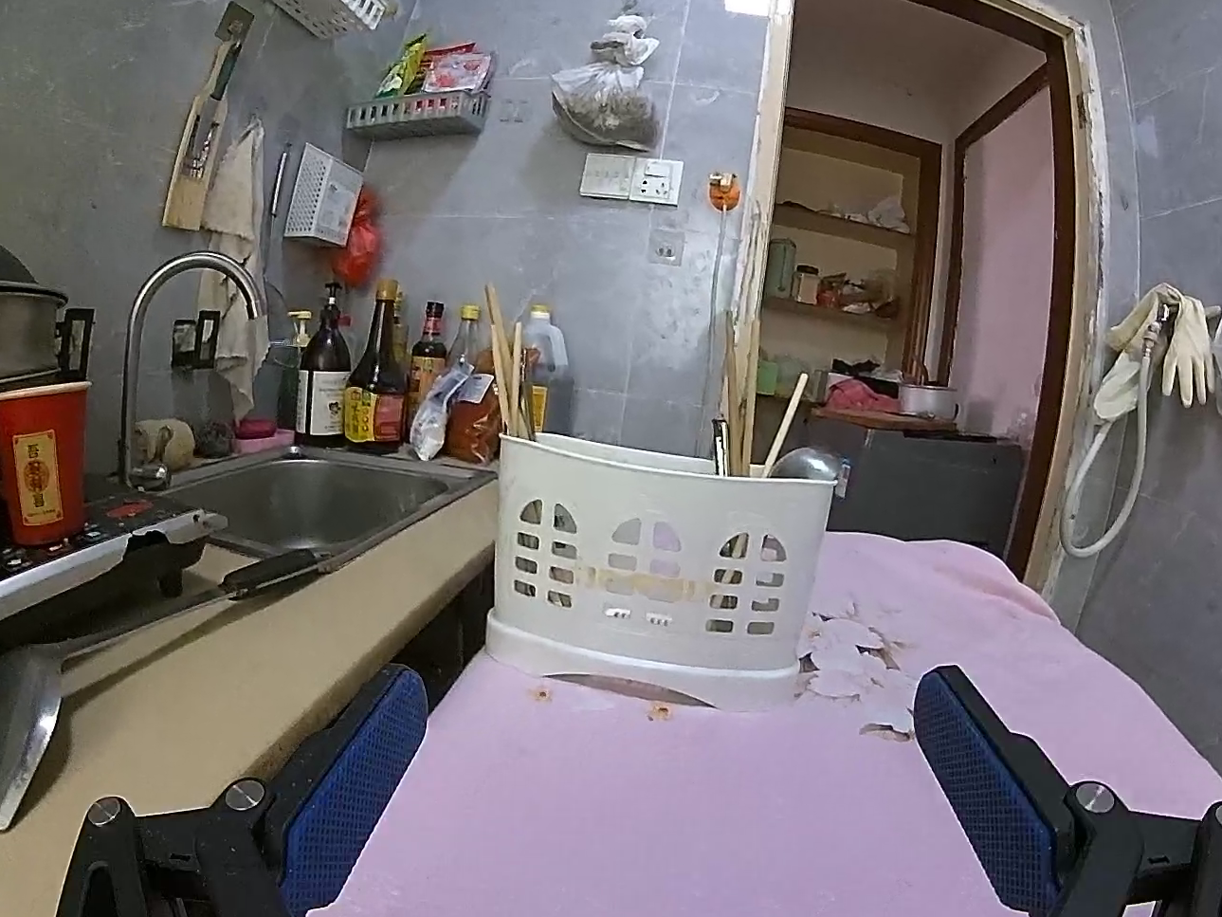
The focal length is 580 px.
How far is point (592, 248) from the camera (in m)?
0.929
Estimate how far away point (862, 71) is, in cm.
179.9
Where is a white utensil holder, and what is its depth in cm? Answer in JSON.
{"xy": [653, 566], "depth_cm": 29.3}
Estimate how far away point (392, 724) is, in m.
0.092
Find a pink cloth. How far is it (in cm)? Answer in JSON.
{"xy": [663, 860], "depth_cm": 18.9}
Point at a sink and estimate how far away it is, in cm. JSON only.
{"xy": [312, 500], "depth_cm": 73.8}
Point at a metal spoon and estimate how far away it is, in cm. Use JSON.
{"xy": [810, 464], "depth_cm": 32.5}
